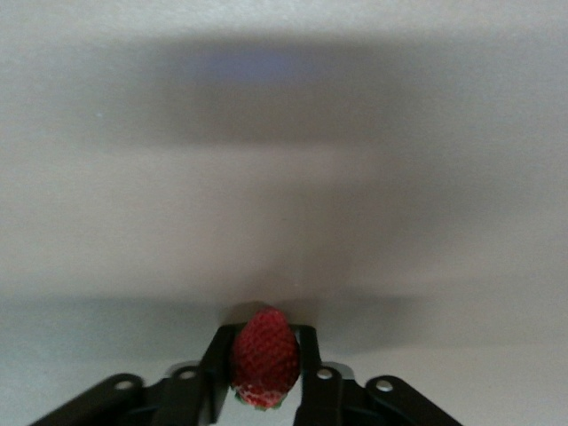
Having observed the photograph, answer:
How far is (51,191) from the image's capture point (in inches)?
4.77

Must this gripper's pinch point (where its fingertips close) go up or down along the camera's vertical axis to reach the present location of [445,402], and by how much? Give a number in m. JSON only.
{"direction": "down", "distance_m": 0.033}

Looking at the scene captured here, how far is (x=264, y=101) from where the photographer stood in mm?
108

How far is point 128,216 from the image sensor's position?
12.6 centimetres

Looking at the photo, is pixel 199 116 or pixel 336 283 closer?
pixel 199 116

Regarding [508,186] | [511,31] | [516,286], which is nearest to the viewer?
[511,31]

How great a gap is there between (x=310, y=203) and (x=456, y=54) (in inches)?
2.55

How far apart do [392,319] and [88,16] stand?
0.153 meters

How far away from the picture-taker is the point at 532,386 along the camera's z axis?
0.170m

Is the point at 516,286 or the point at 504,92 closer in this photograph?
the point at 504,92

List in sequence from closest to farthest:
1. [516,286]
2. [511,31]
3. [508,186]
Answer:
[511,31] → [508,186] → [516,286]

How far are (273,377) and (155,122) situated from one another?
0.101 metres

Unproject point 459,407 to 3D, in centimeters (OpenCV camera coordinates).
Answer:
(9.0, 9.9, 17.7)

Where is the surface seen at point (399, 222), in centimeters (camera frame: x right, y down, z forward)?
(4.2, 0.2, 12.8)

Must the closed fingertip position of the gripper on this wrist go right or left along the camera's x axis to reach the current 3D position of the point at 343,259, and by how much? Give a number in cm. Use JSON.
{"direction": "right", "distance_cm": 3.3}

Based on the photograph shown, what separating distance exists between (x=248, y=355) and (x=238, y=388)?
15mm

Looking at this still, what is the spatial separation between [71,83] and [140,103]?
0.021 meters

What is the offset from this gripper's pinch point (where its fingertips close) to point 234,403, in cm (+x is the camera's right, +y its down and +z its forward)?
(-1.6, 3.2, 0.9)

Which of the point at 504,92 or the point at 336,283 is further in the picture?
the point at 336,283

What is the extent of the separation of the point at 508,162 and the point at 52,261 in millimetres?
173

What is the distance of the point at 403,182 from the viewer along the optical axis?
120 millimetres

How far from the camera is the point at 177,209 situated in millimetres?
125

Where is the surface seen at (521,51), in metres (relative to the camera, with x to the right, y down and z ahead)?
(0.070, -0.049, 0.102)

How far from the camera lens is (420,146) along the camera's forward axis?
11.5 cm

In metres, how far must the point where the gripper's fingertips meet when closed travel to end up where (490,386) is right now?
0.114

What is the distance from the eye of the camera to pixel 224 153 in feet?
0.378

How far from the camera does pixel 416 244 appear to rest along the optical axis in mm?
132
